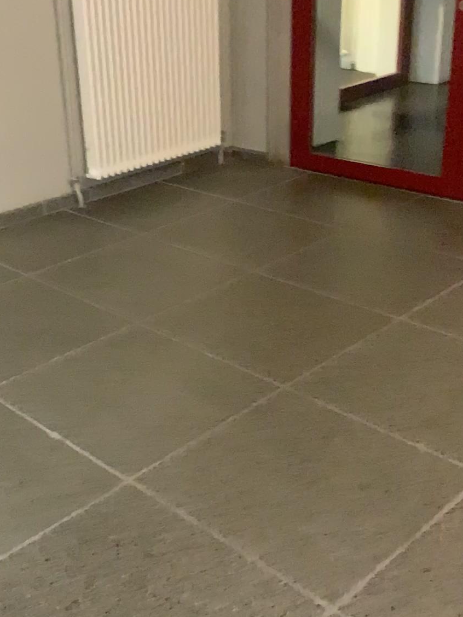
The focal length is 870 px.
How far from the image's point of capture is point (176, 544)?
7.10ft

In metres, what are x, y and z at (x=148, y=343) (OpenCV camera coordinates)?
(-0.30, 0.13, 3.14)

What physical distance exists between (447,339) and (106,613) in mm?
1676

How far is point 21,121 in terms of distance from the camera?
4286mm

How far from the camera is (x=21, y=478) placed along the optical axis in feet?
7.92

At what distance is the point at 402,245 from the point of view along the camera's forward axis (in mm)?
3972

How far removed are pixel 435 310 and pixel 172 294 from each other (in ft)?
3.37

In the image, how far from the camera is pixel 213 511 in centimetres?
228

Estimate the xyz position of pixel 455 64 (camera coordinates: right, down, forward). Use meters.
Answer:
(1.07, -1.16, 4.18)

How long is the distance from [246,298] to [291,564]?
153 cm

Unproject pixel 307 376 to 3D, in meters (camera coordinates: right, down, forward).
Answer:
(0.25, 0.22, 2.91)

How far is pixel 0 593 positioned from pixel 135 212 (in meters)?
2.73

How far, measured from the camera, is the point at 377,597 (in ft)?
6.56

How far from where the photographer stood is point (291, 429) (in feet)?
8.64

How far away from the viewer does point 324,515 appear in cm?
226

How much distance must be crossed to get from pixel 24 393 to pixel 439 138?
2978 mm

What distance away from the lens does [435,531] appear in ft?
7.22
